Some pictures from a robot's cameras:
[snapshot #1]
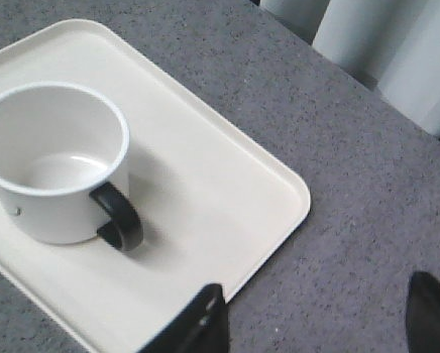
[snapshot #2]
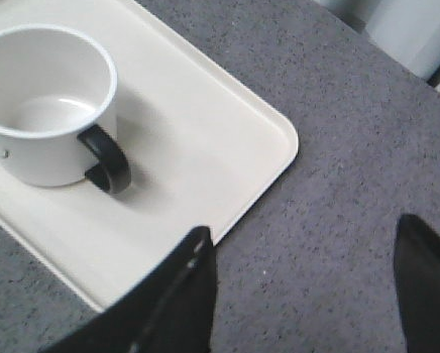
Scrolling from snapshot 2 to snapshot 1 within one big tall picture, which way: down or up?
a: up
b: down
a
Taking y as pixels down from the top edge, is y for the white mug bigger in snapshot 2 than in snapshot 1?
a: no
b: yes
a
